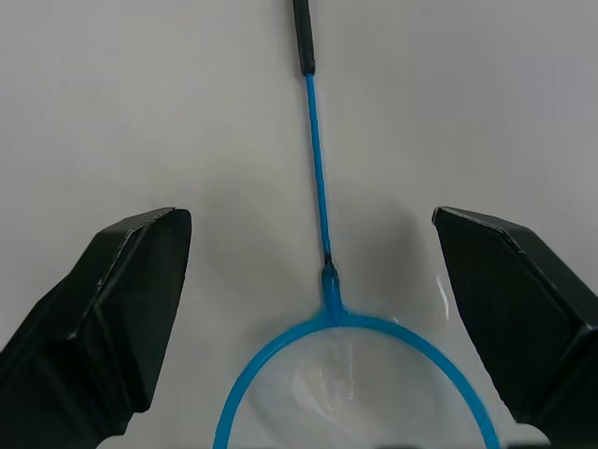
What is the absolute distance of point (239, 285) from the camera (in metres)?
0.114

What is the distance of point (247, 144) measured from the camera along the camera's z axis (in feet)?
0.376

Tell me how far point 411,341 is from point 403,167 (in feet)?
0.171

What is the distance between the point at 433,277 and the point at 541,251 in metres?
0.043

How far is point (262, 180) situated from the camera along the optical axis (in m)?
0.114

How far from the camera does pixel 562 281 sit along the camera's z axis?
0.061m

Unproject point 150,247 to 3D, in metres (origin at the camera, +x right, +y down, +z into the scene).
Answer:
(-0.029, 0.005, 0.073)

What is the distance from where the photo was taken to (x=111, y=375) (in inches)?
2.36

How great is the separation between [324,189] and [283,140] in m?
0.020

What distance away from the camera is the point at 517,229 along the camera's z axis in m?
0.071

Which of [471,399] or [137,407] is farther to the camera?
[471,399]

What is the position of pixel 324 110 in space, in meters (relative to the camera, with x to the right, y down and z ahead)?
(0.008, -0.034, 0.112)

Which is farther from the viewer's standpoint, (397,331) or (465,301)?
(397,331)

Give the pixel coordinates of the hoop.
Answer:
(354, 373)

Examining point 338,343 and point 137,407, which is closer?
point 137,407

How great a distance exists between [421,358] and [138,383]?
80mm

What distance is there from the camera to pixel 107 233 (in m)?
0.069

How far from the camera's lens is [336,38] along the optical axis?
0.367 ft
